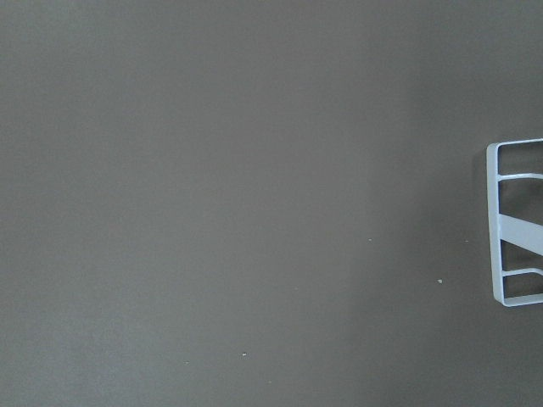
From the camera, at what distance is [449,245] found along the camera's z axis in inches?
12.88

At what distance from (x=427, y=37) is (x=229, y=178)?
0.191 metres

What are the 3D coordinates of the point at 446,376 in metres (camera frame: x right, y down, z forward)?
(0.152, 0.149, 0.342)

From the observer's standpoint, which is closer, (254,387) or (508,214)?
(508,214)

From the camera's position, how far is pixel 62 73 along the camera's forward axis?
31.9 cm

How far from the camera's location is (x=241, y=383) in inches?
13.70

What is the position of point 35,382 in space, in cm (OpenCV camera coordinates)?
(-21.3, 16.0, 35.4)

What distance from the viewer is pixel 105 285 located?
13.40 inches

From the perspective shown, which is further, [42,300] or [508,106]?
[42,300]

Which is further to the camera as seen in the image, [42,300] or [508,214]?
[42,300]

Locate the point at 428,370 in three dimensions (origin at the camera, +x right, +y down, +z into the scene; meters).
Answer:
(0.136, 0.142, 0.341)

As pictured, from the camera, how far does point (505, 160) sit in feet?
1.042

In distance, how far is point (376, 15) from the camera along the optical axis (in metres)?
0.307

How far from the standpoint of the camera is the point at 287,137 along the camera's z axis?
1.052 ft

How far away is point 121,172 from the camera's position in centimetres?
32.8

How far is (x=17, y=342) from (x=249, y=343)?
0.207 meters

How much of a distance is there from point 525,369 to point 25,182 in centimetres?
45.5

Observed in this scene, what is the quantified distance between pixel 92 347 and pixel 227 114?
235mm

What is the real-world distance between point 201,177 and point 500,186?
0.801ft

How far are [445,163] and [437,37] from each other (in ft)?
0.322

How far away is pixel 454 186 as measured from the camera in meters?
0.321
